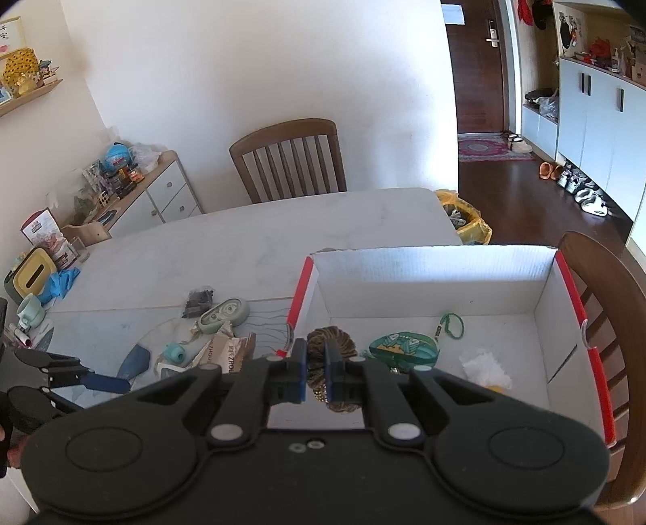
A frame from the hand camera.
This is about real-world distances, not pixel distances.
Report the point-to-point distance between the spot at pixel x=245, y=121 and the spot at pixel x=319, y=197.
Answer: About 76.8 cm
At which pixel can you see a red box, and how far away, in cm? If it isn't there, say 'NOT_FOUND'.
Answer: x=444, y=274, 30.0 cm
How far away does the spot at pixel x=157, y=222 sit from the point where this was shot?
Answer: About 109.2 cm
